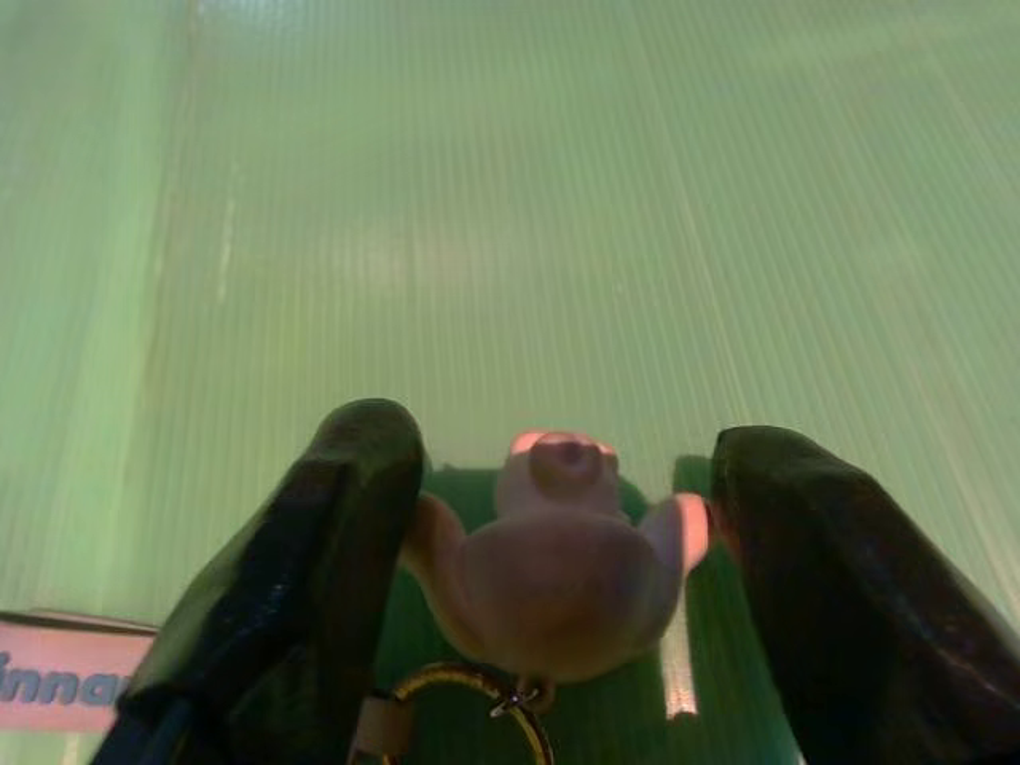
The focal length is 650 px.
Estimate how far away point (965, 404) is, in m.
0.119
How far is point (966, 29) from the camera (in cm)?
16.0
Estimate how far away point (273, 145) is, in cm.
15.4
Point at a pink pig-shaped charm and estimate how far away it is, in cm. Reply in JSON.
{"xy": [550, 576], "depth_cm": 8.9}
